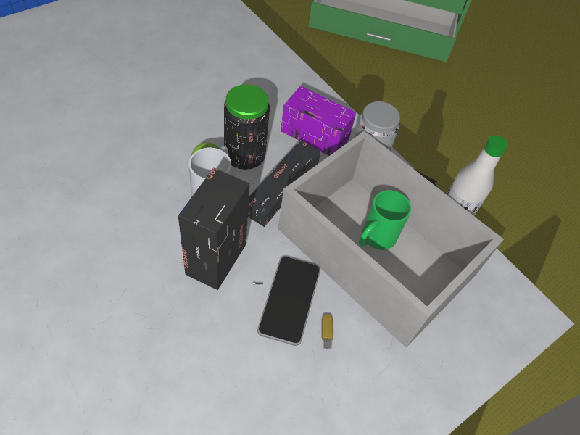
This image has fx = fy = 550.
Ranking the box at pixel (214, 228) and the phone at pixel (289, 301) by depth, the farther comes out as the phone.
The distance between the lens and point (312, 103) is 107.5 cm.
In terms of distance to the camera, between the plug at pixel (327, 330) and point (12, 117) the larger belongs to point (12, 117).
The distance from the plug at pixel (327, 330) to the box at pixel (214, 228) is 25.7 cm.
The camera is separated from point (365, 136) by 97.8 cm.
